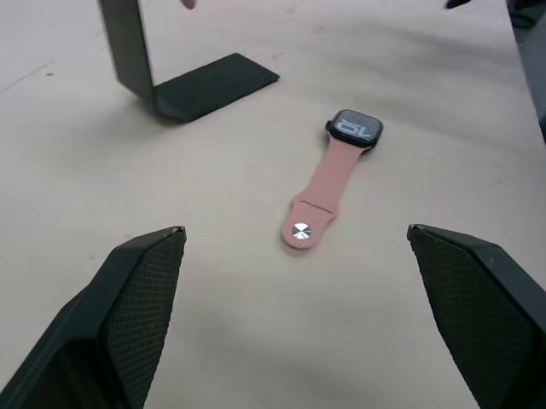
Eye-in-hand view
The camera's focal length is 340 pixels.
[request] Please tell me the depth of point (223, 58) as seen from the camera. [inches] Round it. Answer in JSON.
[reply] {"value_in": 12}
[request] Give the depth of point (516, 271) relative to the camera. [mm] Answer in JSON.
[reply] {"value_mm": 65}
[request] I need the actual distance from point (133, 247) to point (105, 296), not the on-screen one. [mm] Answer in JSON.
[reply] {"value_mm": 16}
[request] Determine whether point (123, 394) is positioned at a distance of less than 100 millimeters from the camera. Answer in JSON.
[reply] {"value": true}
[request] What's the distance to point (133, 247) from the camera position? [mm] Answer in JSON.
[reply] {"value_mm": 75}
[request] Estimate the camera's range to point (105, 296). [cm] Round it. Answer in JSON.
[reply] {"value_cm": 6}
